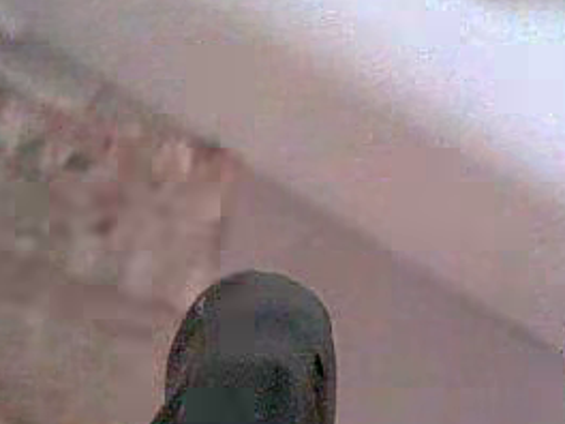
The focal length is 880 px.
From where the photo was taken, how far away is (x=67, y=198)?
0.736 meters

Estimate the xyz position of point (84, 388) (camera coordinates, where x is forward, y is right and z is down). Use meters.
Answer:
(0.695, -0.153, 0.139)

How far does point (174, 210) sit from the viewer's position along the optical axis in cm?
71.2

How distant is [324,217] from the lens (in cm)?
68.3

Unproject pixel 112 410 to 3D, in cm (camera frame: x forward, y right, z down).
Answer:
(68.6, -13.0, 15.4)

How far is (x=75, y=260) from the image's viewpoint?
722 mm

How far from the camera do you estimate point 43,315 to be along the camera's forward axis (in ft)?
2.352

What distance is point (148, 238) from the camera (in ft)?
2.335

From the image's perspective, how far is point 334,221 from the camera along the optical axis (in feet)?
2.230

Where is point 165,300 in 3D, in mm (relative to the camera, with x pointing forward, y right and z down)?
(697, -90, 71)

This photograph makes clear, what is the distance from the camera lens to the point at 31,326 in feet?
2.353

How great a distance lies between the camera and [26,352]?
0.713 m
